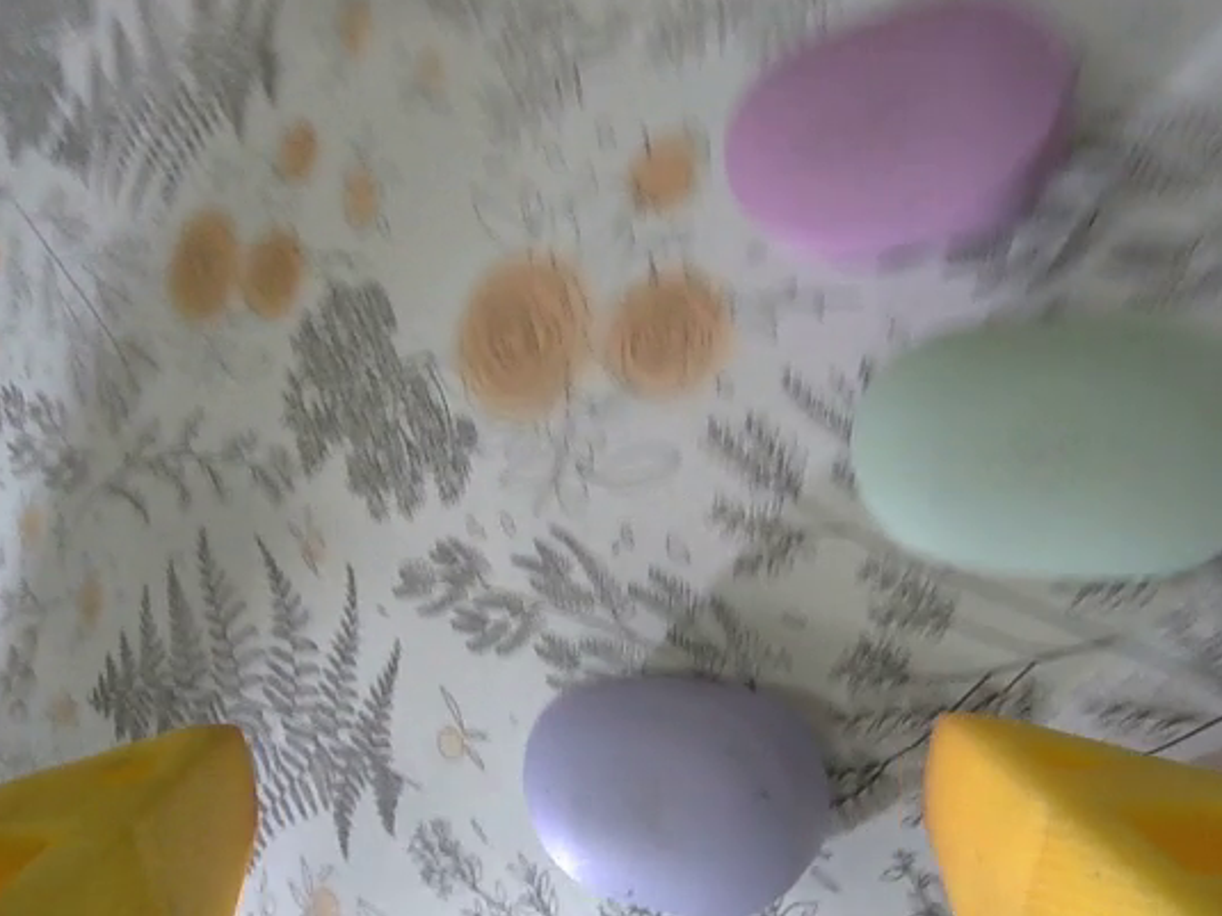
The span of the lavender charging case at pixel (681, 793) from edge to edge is 42 mm.
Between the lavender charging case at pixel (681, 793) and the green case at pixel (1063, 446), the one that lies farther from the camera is the lavender charging case.
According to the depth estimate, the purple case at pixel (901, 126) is 151 mm from the camera.
